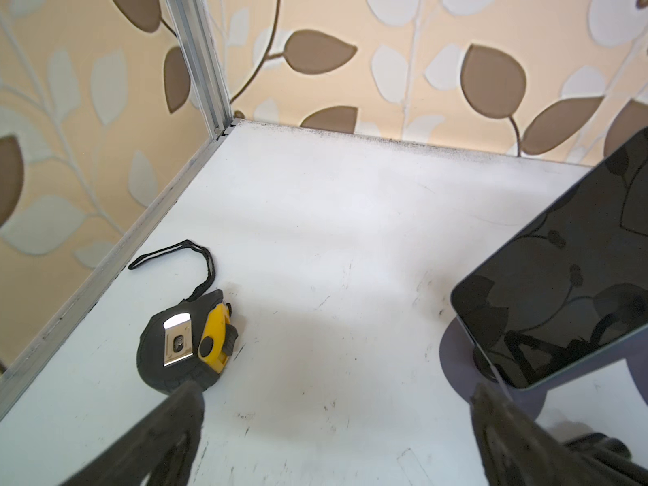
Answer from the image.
How far away from the viewer does the worktop seen at <329, 252> sit? A rough figure will do. -> It's 295 mm away.
how about the spot at pixel <146, 68>, is it farther than 200 mm from the camera -> yep
Guess how far the phone seen at <606, 260> is from the lens. A rough figure will do. -> About 136 mm from the camera.
If I'm looking through this camera, how far away is the spot at pixel <88, 415>? A rough figure will do. -> Roughly 206 mm.
Along the optical axis, what's the offset from the spot at pixel <259, 448> to the spot at pixel <466, 92>? A rough figure will do. -> The spot at pixel <466, 92> is farther by 197 mm.
From the camera's viewpoint, is the spot at pixel <209, 175> closer in than the spot at pixel <61, 400>? -> nope
Along the viewing direction, how far away is the spot at pixel <343, 329>? A rough figure will do. -> I'd say 242 mm.
